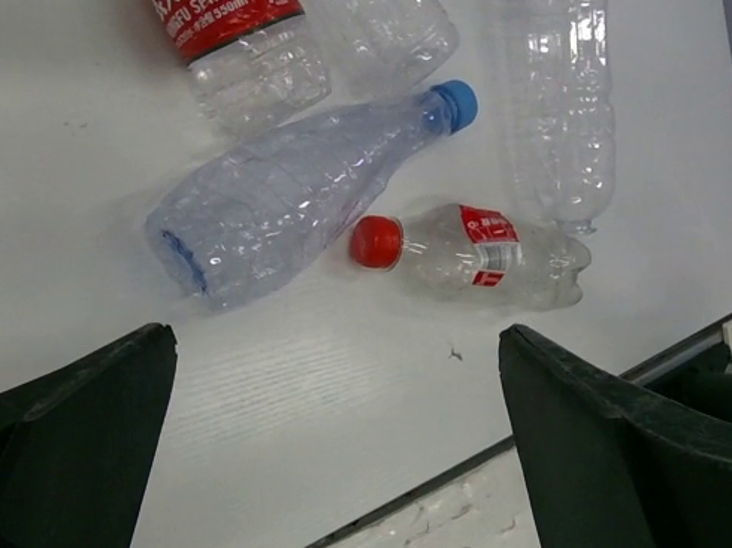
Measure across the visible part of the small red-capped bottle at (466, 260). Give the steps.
Physical size ≈ 5.9 cm
Edge pixels: (459, 298), (477, 208)
Apparent size = √((477 − 459)² + (298 − 208)²) = 92 px
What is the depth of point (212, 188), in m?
0.277
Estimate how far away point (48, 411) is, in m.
0.087
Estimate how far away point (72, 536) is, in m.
0.095
